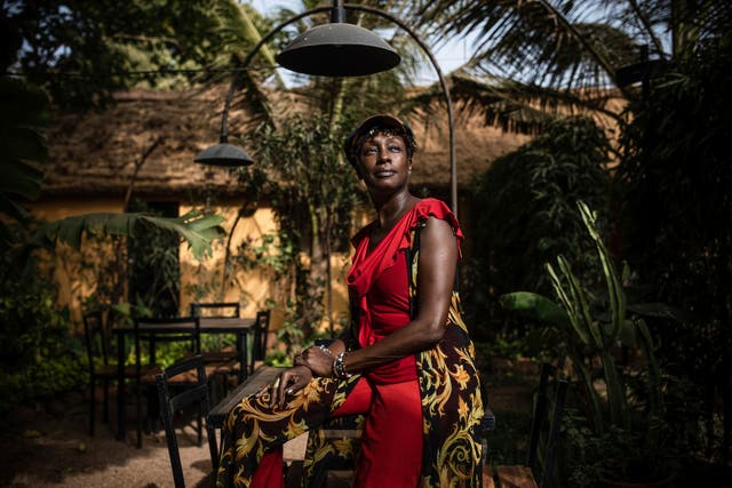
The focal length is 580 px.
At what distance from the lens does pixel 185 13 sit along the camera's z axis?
12.1 meters

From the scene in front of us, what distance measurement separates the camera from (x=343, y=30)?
2.82 m

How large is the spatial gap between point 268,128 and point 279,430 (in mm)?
6558

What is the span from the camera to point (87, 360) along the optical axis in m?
7.29

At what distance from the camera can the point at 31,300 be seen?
253 inches

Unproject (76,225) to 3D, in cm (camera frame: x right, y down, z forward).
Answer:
(-222, -14, 442)

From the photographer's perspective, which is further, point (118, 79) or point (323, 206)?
point (118, 79)

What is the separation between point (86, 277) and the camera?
30.5 feet

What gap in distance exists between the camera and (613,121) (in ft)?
36.0

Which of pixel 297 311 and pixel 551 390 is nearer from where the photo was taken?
pixel 551 390

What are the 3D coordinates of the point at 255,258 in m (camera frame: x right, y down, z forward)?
(-1.77, 0.24, 9.25)

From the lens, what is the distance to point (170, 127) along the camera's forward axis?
10.4 m

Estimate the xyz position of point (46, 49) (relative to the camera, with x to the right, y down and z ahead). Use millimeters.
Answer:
(-5288, -3216, 9539)

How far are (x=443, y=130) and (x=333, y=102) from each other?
9.32ft

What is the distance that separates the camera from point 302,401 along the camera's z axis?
1.84 meters

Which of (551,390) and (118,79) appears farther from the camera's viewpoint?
(118,79)

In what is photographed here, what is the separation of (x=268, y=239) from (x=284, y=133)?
167 cm

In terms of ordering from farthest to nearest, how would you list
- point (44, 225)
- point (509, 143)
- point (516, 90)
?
point (509, 143), point (516, 90), point (44, 225)

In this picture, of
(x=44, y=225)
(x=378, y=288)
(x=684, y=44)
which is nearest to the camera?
(x=378, y=288)

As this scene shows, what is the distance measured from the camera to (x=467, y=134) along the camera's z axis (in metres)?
11.0

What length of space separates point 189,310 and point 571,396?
22.3ft

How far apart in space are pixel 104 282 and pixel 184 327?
469cm

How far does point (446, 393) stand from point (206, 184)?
8.10 metres
